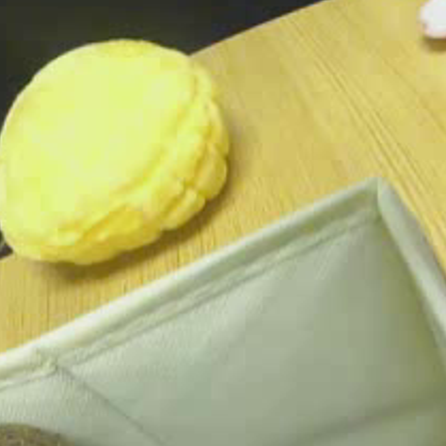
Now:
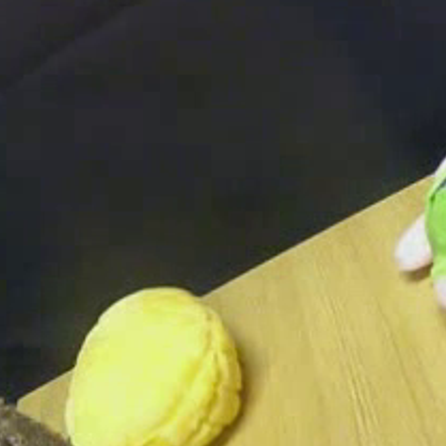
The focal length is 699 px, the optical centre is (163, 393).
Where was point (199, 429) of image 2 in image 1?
[182, 197]
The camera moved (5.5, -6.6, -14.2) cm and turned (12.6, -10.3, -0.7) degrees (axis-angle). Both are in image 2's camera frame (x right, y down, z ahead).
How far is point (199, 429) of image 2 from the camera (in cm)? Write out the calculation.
Same point in image 1: (182, 197)
Lens distortion: too large to triangulate
Estimated depth ≈ 53.4 cm
